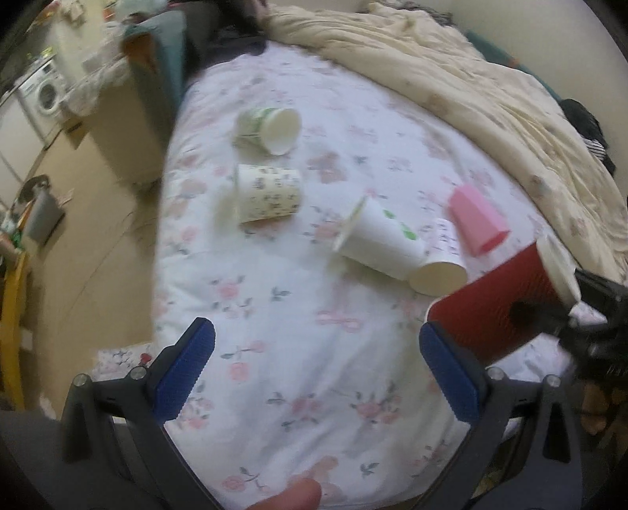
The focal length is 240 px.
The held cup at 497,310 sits thirteen centimetres from the camera.
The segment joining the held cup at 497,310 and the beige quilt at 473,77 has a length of eighty-seven centimetres.
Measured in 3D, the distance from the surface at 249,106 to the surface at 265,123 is fourteen centimetres.
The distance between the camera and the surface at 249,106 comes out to thirty-seven centimetres.
